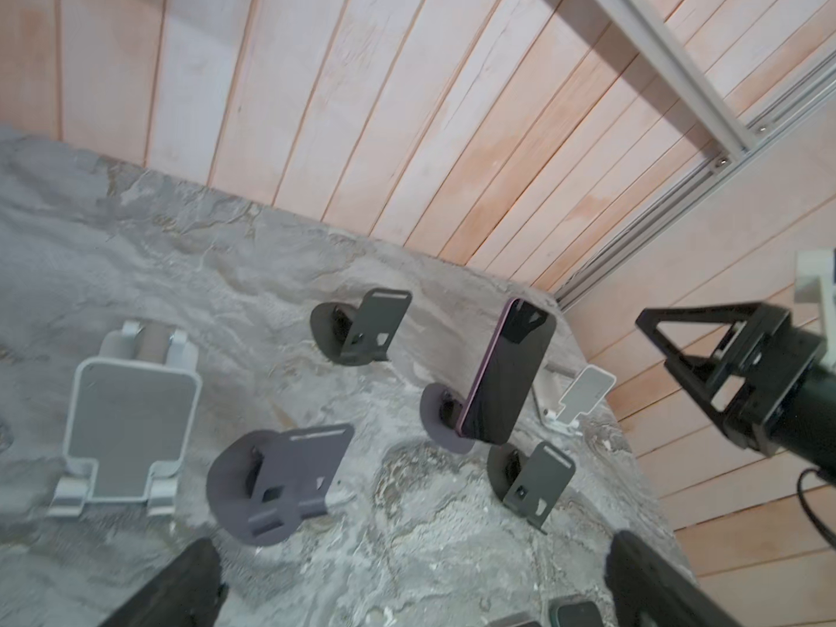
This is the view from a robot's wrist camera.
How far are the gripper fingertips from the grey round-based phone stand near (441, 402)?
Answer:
Distance from the claw tips to the grey round-based phone stand near (441, 402) is estimated at 0.390 metres.
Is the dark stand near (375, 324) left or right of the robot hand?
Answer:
Measured against the claw, the dark stand near (375, 324) lies left.
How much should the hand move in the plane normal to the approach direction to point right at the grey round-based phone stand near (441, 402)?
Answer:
The alignment correction needed for the grey round-based phone stand near (441, 402) in the gripper's frame is 0.041 metres to the right and 0.199 metres down.
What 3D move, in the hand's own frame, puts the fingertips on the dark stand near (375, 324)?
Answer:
The hand-frame displacement from the fingertips to the dark stand near (375, 324) is 0.034 metres to the left, 0.088 metres down and 0.306 metres forward.
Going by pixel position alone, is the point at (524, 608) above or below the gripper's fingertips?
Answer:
The point at (524, 608) appears below the gripper's fingertips in the image.
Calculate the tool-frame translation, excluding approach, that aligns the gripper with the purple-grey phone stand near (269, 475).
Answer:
To center the purple-grey phone stand near (269, 475) on the tool axis, the gripper moves 0.089 metres to the left and 0.103 metres down.
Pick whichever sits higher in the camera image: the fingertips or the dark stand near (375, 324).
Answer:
In the camera image, the dark stand near (375, 324) appears higher than the fingertips.
